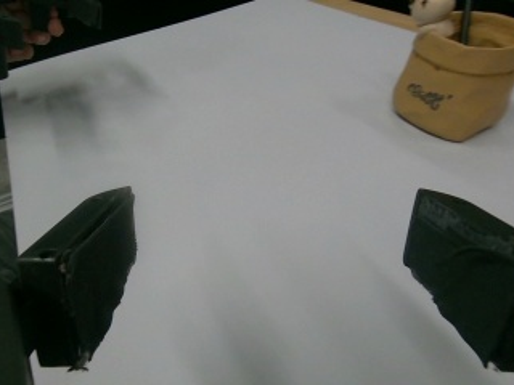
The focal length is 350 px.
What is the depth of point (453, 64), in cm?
24.7
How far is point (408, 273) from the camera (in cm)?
20.2
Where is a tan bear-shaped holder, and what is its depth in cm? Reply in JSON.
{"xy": [460, 77], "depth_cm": 24.8}
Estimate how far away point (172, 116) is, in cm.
36.3
